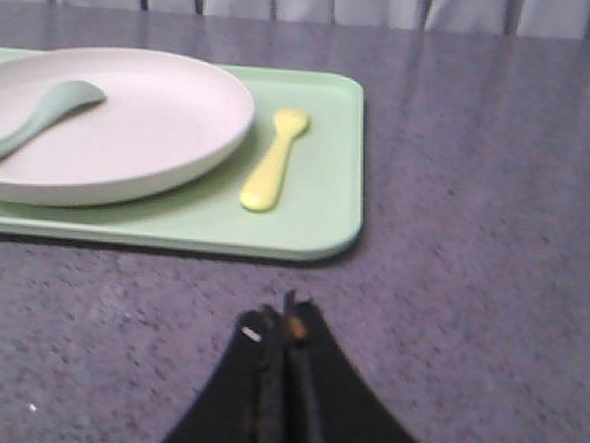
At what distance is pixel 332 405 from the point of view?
8.3 cm

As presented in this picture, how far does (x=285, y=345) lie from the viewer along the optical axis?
3.88 inches

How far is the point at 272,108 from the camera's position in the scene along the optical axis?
1.729 ft

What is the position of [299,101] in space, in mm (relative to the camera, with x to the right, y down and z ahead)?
(3, -98, 543)

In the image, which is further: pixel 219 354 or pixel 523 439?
pixel 219 354

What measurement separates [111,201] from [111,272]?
0.167 feet

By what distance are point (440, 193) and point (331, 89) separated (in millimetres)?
173

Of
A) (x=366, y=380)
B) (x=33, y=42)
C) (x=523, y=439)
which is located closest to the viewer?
(x=523, y=439)

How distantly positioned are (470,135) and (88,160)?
282mm

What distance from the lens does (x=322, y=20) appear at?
0.76 m

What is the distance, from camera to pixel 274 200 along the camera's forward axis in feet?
1.33

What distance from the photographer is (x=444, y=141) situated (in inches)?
19.62

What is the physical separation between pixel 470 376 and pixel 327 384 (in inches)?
9.10

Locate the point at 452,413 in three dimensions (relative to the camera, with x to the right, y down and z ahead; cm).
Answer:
(6.5, 7.9, 28.4)

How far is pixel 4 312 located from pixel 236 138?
6.77 inches

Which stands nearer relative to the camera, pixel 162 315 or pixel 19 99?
pixel 162 315

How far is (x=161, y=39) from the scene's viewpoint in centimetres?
67.3

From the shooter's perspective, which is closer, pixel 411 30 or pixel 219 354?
pixel 219 354

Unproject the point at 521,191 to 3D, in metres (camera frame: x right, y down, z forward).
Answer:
(0.148, -0.020, 0.441)

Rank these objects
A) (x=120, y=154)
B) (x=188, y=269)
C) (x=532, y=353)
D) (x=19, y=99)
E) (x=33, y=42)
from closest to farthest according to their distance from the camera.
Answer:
(x=532, y=353)
(x=188, y=269)
(x=120, y=154)
(x=19, y=99)
(x=33, y=42)

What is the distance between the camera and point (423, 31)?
2.414 feet

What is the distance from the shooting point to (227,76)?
0.50 m

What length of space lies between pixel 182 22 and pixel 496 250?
48.2cm
